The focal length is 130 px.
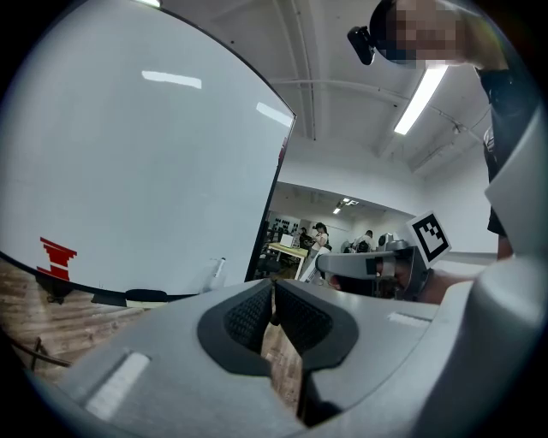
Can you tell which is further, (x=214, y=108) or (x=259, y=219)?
(x=259, y=219)

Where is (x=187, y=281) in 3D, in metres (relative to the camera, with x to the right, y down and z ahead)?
(-0.269, 0.208, 0.341)

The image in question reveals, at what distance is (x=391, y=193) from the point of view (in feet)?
7.152

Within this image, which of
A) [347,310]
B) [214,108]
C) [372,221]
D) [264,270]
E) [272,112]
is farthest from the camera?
[372,221]

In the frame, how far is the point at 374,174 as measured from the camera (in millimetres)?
2324

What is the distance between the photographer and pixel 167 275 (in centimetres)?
29.5

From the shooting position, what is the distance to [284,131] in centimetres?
54.6

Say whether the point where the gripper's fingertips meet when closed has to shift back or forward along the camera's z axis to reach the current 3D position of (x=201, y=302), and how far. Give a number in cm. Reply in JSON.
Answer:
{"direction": "back", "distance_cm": 5.0}

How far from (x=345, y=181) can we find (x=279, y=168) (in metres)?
2.557

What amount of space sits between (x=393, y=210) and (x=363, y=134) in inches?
68.91

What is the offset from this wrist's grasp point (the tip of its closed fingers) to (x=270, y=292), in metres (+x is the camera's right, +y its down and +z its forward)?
(-0.010, 0.009, -0.014)

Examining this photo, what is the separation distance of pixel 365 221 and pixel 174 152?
4.976 meters

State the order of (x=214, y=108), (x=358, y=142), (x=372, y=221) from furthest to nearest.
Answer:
1. (x=372, y=221)
2. (x=358, y=142)
3. (x=214, y=108)

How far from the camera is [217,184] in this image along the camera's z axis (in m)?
0.377

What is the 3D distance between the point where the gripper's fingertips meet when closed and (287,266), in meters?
3.807

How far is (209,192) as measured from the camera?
36.4 cm

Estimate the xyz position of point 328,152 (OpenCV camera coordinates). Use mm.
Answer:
(1289, -1488, 2682)

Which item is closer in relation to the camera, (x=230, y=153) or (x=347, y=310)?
(x=347, y=310)

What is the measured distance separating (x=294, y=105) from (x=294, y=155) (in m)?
1.125

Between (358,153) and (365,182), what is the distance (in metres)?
0.710

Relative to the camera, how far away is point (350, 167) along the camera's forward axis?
250.5cm

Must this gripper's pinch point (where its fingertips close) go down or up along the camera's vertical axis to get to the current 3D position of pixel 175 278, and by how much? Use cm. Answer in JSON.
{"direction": "down", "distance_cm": 13.3}

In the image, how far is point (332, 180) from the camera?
2.626 meters

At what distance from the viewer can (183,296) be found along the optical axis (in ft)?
1.086

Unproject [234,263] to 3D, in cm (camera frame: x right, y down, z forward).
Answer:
(-14.7, 18.1, 46.5)

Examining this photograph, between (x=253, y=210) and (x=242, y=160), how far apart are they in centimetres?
19.2

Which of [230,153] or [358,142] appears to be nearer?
[230,153]
